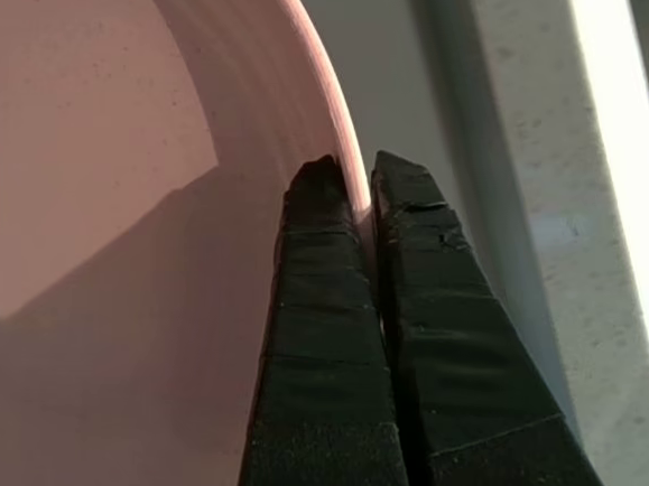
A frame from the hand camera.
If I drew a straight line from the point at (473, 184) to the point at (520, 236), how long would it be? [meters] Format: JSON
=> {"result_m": 0.032}
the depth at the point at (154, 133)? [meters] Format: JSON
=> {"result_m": 0.153}
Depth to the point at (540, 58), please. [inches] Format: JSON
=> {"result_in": 11.1}
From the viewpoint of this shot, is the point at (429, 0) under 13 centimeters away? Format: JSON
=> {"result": false}
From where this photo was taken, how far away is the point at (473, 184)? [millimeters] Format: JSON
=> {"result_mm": 336}
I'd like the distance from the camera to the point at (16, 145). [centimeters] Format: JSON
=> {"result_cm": 16.4}
